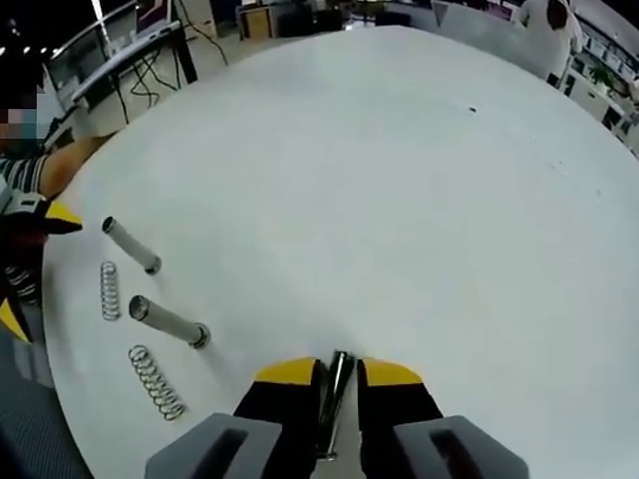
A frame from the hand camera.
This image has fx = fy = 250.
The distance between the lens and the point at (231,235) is 18cm.
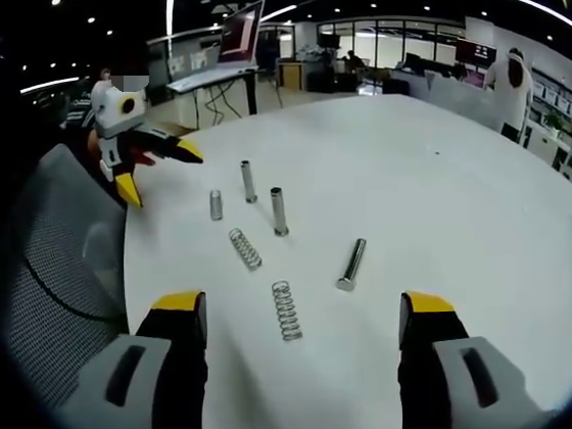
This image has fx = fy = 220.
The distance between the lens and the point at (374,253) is 21cm.
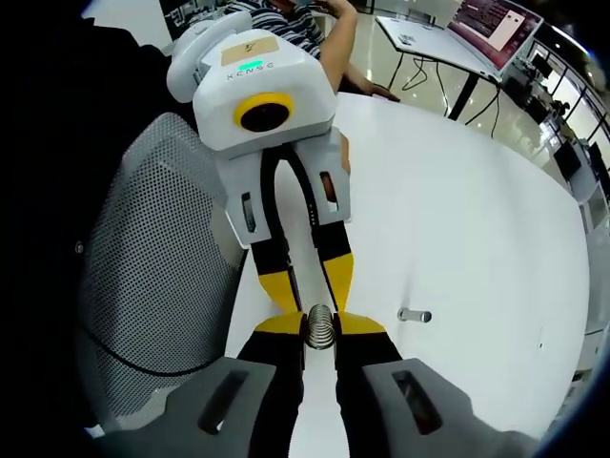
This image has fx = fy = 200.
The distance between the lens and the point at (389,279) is 22cm.
